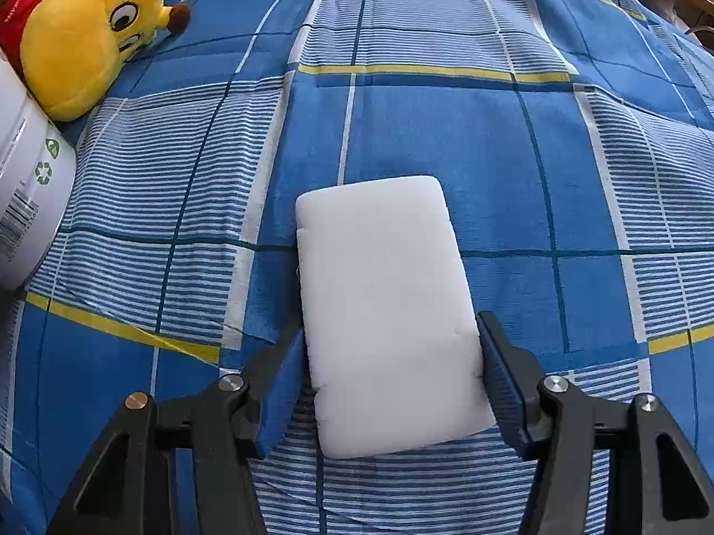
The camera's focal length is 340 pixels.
The white sponge is approximately 0.055 m in width.
